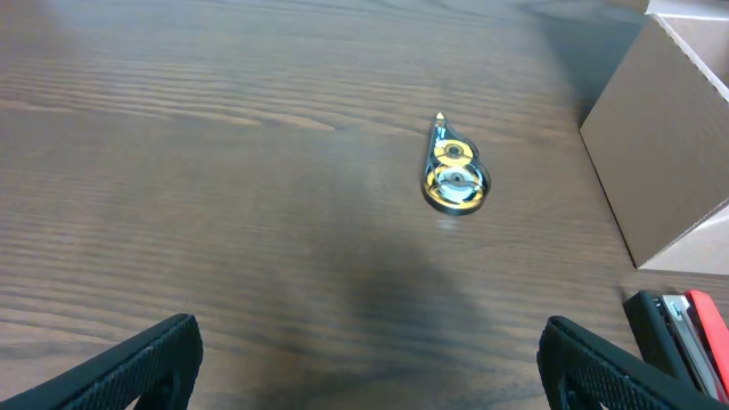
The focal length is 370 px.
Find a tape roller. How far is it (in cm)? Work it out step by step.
Position in the image: (457, 180)
Opposite edges: (427, 160), (488, 172)
Apparent size = √((488 - 427)² + (172 - 160)²) = 62 px
Physical size ≈ 4.5 cm
Distance from the camera = focal length · physical size / apparent size = 370 · 4.5 / 62 = 26.9 cm
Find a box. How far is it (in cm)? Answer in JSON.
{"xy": [654, 130], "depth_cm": 22.8}
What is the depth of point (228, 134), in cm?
29.6
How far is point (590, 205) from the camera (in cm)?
26.4
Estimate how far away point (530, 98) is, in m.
0.34
